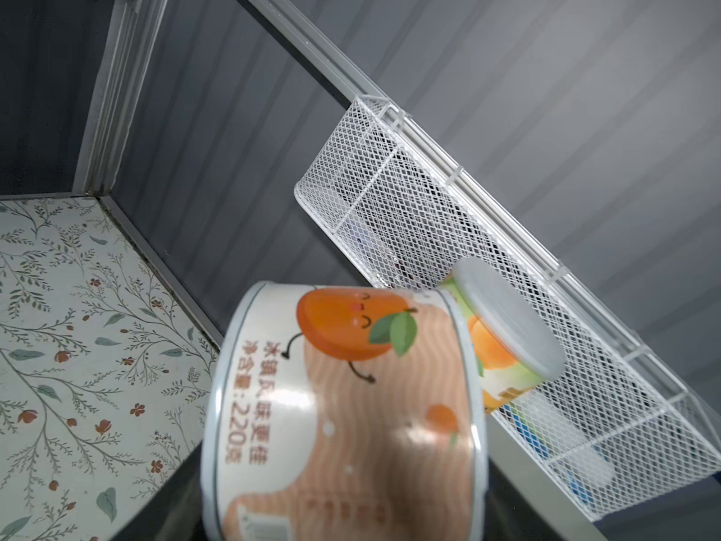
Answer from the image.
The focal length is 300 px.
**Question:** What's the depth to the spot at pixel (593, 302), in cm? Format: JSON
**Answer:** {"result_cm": 31.9}

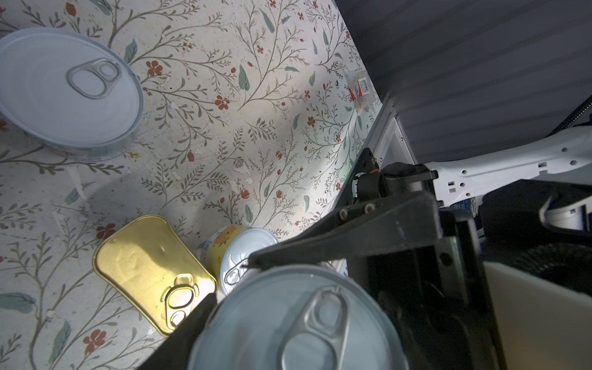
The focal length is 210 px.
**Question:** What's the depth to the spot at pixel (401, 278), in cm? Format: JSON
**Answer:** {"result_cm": 11.7}

